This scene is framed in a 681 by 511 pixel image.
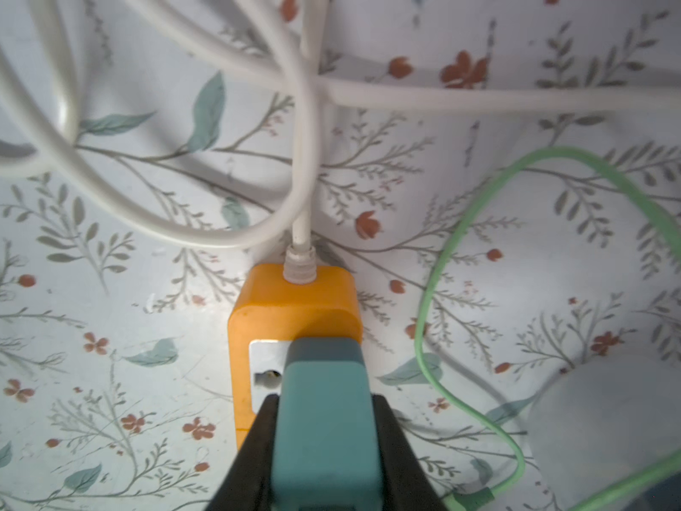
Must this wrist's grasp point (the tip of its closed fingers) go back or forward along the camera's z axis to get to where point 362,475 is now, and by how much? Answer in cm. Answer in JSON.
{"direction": "back", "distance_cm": 3.0}

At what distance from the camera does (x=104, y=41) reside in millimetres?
92

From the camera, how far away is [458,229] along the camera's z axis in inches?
4.96

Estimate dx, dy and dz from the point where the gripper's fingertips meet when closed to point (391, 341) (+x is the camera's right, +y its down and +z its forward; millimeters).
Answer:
(30, -9, 48)

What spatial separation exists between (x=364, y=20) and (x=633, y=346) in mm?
194

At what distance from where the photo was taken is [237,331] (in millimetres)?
101

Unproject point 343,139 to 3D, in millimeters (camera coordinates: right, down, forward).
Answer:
(1, -42, 110)

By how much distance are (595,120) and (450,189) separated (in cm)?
5.8

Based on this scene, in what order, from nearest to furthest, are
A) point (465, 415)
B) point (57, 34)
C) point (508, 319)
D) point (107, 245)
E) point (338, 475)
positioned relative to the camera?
point (338, 475), point (57, 34), point (107, 245), point (508, 319), point (465, 415)

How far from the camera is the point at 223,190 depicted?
4.45 inches

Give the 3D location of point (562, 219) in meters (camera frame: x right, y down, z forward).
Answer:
(0.095, -0.015, 0.128)

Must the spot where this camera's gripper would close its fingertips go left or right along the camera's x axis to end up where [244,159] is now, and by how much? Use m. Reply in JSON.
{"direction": "left", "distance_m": 0.033}

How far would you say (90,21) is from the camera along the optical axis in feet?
0.296

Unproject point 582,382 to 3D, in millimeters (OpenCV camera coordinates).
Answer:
(127, 62, 158)

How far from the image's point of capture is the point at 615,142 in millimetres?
118

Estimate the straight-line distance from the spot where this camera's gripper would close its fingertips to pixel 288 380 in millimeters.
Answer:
23

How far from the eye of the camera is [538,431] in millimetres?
166

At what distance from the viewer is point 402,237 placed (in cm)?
12.5

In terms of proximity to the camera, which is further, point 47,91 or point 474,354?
point 474,354

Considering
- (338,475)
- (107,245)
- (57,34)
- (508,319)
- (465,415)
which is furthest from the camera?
(465,415)

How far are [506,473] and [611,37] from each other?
0.701 feet

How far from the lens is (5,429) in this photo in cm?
14.9

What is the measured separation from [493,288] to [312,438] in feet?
0.349

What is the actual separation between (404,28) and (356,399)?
0.371 feet

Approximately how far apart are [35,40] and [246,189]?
0.083 m

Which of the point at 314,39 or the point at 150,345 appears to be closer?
the point at 314,39

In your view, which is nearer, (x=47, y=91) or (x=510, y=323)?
(x=47, y=91)
